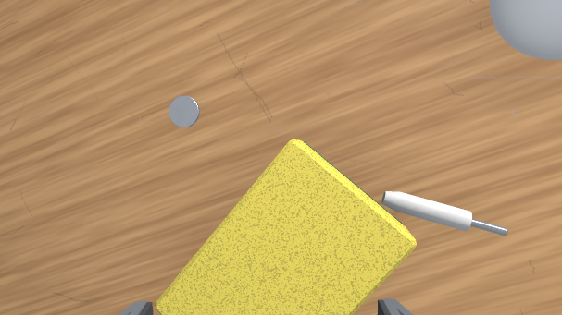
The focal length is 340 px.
left or right from the fingertips to the coin near (184, 111): left
axial distance tip to the sponge near (293, 247): 2.3 cm
the plug near (437, 212) horizontal side vs hand: right
the sponge near (293, 247) left/right of gripper: right
in-plane offset from the tool axis to the spot at pixel (98, 181): 10.7 cm left; 3.2 cm up
vertical aim offset for the plug near (437, 212), gripper frame: 3.0 cm up
TCP lateral offset to the spot at pixel (16, 314): 16.8 cm left
vertical aim offset for the sponge near (293, 247), gripper frame: 1.6 cm up
